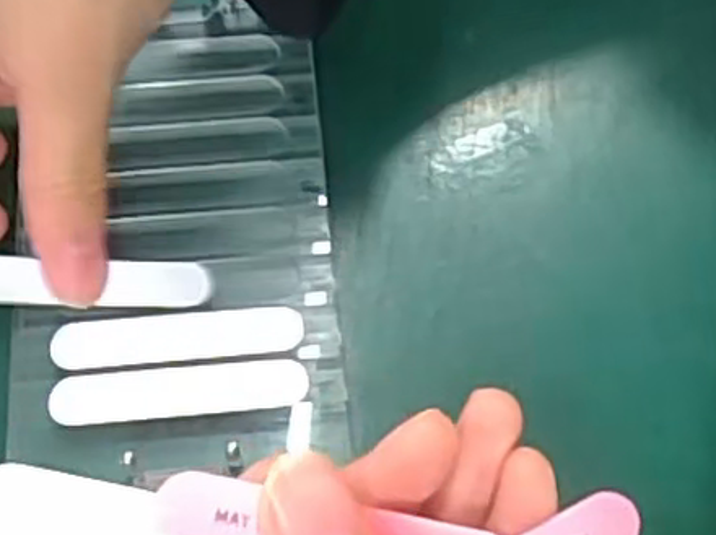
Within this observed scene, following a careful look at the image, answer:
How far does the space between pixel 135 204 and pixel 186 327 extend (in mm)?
33

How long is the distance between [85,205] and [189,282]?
28 millimetres

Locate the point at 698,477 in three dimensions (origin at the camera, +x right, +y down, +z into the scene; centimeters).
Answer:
(7.0, 4.3, 21.7)

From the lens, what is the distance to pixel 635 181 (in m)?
0.247

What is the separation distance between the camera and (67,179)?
0.201m

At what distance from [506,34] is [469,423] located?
0.144 meters

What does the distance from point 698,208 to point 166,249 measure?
0.122 metres

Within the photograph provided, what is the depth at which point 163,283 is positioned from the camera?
220 mm

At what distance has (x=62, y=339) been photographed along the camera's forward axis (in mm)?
213

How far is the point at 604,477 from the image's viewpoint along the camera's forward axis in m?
0.217

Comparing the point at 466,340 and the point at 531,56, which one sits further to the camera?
the point at 531,56

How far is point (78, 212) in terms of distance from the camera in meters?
0.206

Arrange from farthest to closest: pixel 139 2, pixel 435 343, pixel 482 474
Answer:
pixel 435 343 → pixel 139 2 → pixel 482 474

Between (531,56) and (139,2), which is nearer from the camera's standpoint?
(139,2)

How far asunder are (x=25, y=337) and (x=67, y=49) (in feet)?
0.205

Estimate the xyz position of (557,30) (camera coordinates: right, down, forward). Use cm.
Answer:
(5.2, -6.2, 27.1)

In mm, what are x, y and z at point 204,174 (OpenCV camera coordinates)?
(-35, -21, 233)

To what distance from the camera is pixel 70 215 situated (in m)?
0.206

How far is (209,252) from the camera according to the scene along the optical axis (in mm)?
225

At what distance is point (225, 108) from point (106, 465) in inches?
3.46

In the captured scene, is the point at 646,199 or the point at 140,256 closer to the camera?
the point at 140,256

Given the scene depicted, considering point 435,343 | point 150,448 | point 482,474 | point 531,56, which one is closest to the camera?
point 482,474

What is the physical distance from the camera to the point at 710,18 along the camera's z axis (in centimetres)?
27.2
